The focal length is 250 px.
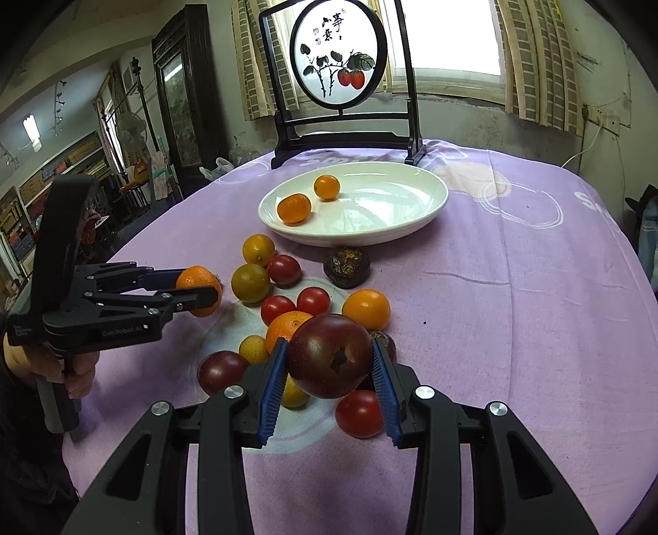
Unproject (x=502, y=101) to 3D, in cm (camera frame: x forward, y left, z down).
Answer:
(63.9, -68.5, -71.4)

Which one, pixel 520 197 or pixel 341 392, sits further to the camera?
pixel 520 197

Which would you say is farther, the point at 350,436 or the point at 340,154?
the point at 340,154

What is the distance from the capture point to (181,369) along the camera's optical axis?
0.189 metres

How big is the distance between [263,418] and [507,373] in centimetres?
16.8

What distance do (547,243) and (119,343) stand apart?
1.371 ft

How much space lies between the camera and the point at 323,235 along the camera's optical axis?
0.775ft

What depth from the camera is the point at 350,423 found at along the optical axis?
0.420ft

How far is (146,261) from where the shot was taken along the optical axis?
348 millimetres

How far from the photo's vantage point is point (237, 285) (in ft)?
0.747

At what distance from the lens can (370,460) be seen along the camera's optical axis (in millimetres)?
123

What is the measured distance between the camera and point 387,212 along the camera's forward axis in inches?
12.29

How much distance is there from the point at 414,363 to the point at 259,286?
0.148 metres

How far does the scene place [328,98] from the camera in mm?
483

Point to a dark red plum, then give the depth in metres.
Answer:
(329,361), 0.098 metres

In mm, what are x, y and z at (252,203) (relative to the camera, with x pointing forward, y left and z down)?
(419, 137, -135)

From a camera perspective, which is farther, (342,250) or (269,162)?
(269,162)

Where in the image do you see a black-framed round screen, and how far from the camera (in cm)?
(337,61), 39.3 cm

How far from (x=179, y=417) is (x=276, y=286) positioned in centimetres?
19.5
